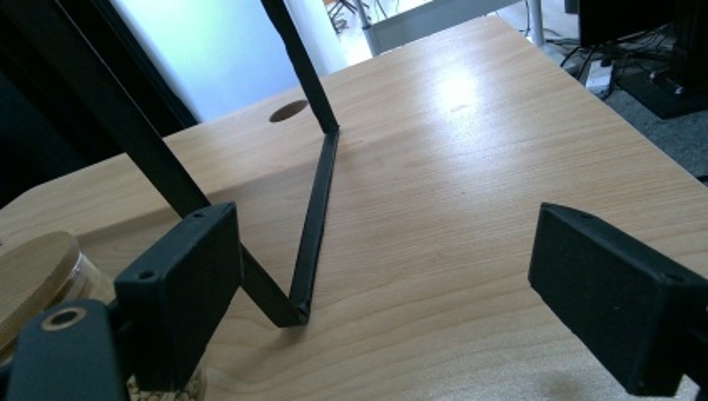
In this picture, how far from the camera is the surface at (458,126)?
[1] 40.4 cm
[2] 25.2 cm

[2]

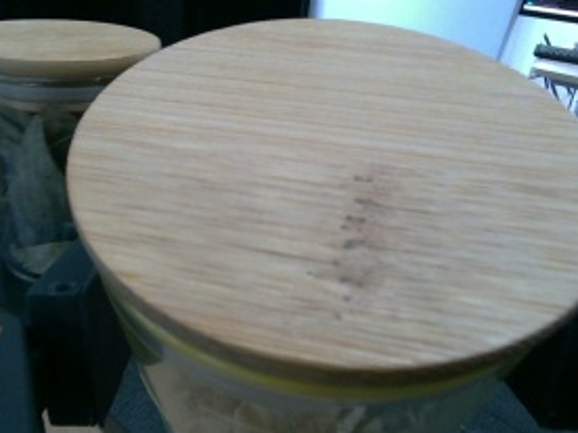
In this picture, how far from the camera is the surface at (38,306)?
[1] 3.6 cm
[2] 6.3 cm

[2]

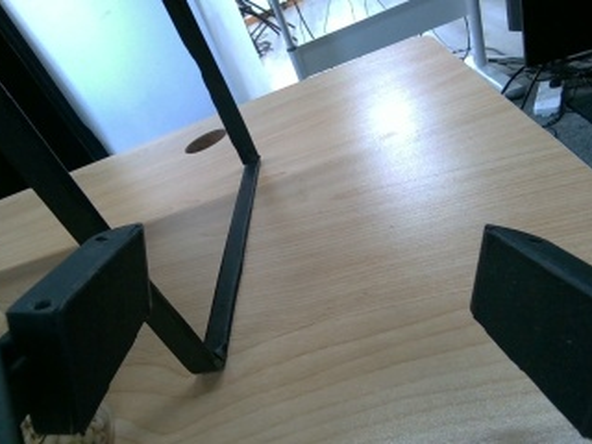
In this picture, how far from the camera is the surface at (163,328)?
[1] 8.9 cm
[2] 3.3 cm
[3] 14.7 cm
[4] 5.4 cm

[3]

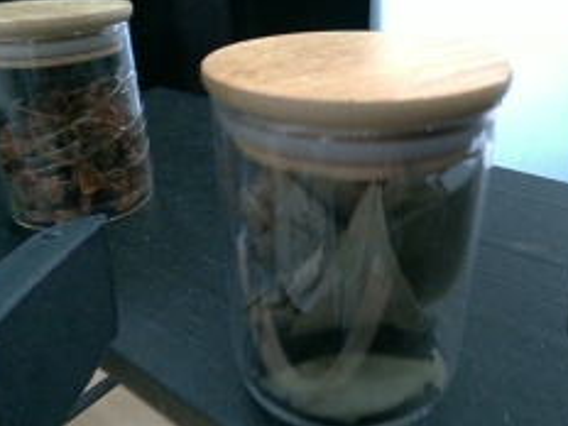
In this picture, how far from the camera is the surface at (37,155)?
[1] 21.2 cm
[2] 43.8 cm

[1]

